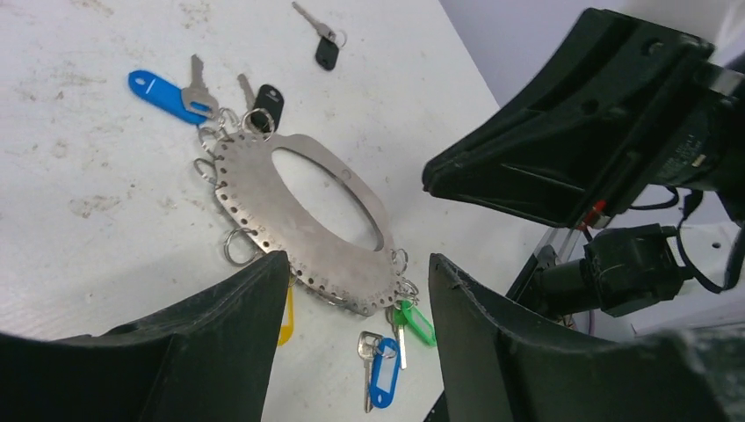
In a Cartesian frame with y pointing up over the image, would subtracting the y of the black-tagged key seen at [270, 100] from the y of the green tag seen at [417, 321] give a negative or positive number?

negative

If a tracker's offset is estimated x minus true x (rightward positive), and it put the estimate on the black-tagged key seen at [270, 100] when the truth was the blue-tagged key seen at [386, 362], is the offset negative or positive?

negative

With the origin at the green tag seen at [417, 321] and x increasing to the left in the image, is the black-tagged key seen at [270, 100]'s x coordinate positive or negative?

positive

If the picture were flipped upside down, would the blue-tagged key seen at [386, 362] be below the black-tagged key seen at [270, 100]?

no

